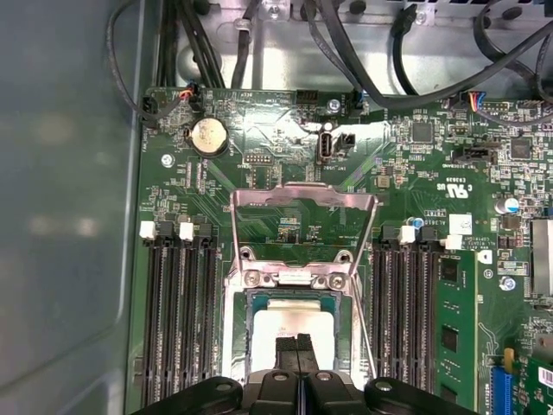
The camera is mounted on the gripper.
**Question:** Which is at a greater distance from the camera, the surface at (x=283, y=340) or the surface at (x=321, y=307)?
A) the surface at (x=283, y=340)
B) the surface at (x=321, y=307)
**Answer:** B

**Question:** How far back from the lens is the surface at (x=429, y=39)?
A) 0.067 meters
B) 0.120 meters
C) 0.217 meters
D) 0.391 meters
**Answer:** C

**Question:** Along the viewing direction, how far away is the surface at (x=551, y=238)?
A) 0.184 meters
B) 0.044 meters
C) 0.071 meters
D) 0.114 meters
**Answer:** A

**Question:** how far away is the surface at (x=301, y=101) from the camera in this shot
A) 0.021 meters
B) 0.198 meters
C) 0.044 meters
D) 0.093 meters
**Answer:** B

